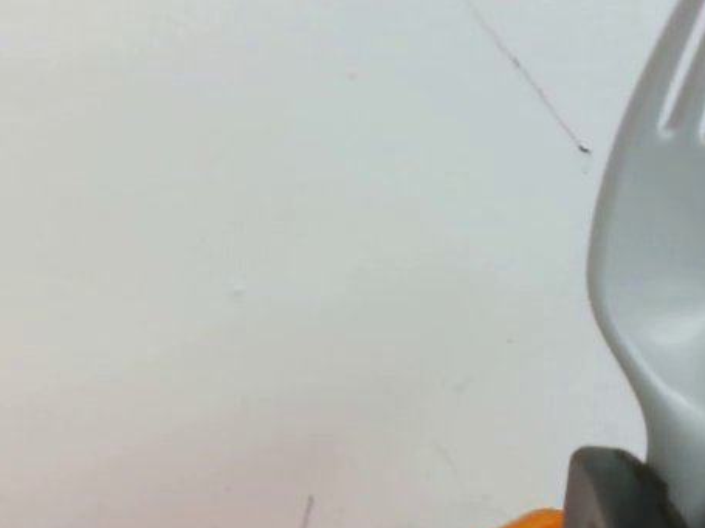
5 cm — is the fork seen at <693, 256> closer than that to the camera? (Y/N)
N
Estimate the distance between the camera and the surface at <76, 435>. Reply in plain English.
Its depth is about 24.0 cm.
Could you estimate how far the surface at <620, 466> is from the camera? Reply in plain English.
About 10.5 cm.
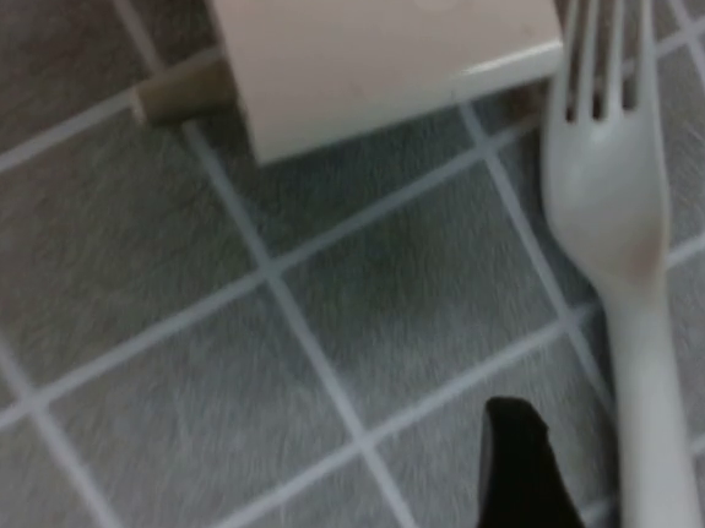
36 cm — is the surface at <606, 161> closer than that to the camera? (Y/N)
Y
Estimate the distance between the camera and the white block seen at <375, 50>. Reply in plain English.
Its depth is about 11.8 cm.
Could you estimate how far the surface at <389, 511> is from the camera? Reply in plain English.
About 15.9 cm.
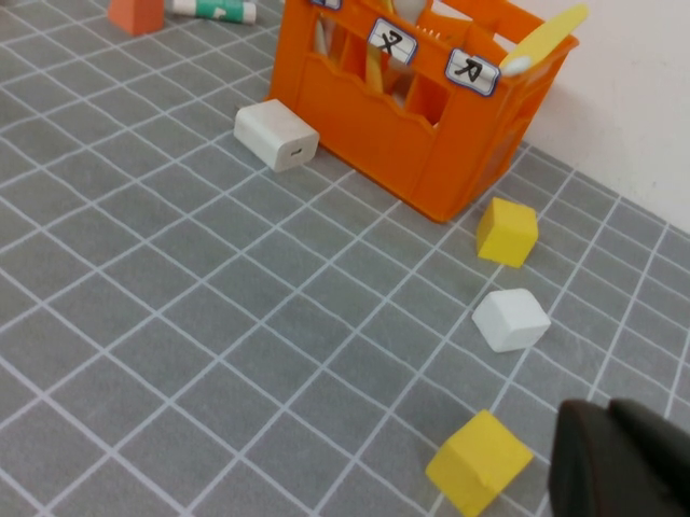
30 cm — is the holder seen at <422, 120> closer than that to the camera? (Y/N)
N
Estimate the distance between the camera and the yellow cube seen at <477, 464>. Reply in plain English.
Its depth is about 33.0 cm.
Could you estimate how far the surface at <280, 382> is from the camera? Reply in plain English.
About 37.6 cm.
